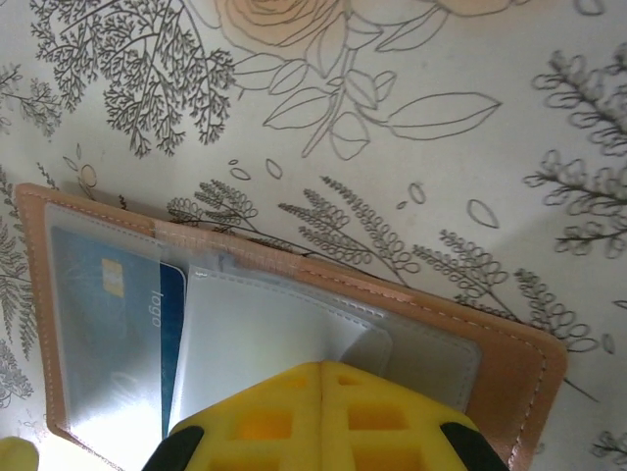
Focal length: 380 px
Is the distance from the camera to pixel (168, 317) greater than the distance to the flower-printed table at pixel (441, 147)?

Yes

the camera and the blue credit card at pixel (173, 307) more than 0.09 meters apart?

Yes

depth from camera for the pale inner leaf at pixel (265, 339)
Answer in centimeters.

It's 10.1 centimeters away.

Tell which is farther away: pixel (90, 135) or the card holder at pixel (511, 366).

Pixel (90, 135) is farther.

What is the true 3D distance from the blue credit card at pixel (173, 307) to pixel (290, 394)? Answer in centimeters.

About 5.5 centimeters apart.

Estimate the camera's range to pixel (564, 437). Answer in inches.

3.0 inches or so.

